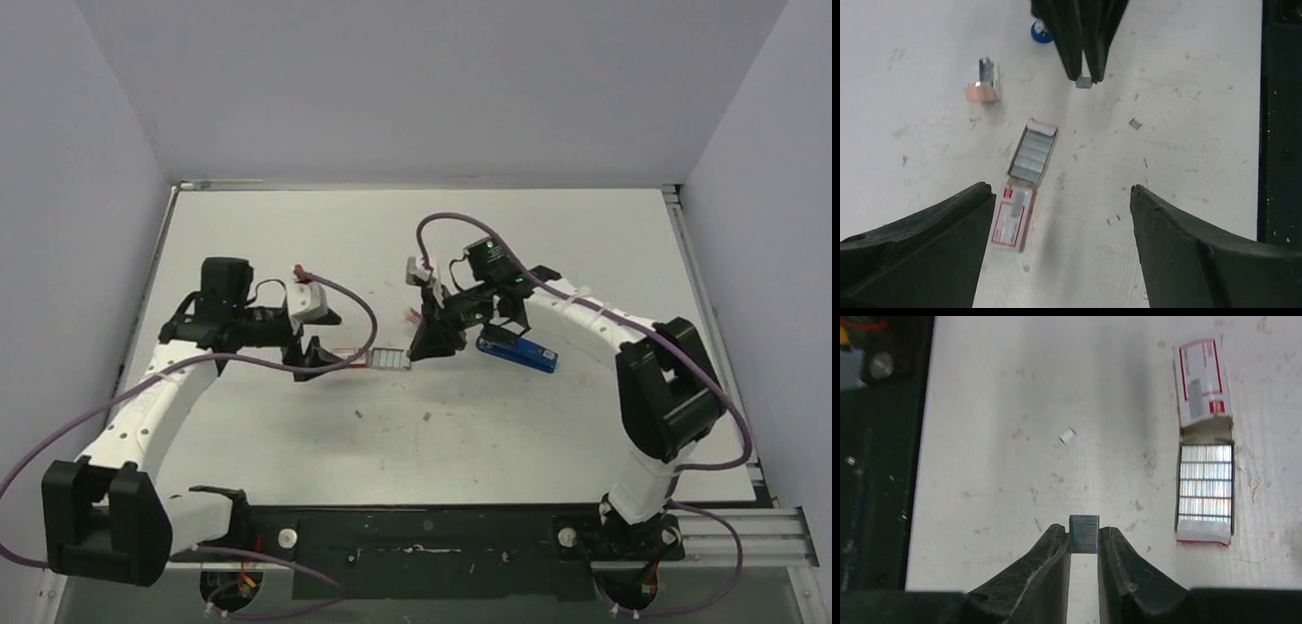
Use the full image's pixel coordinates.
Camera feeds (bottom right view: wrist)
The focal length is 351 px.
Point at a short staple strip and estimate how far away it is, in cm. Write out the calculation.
Location: (1084, 524)
Endpoints: (1083, 514), (1083, 553)
Span in pixels = 553 - 514 = 39 px
True span ≈ 1.7 cm
Depth = focal length * true span / span in pixels = 351 * 1.7 / 39 = 15.3 cm
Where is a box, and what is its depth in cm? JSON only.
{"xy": [1205, 493], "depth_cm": 24.6}
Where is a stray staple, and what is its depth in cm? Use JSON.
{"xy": [1067, 437], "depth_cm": 29.7}
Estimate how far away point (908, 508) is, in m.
0.34
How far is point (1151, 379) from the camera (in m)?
0.28
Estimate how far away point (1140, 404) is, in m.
0.28
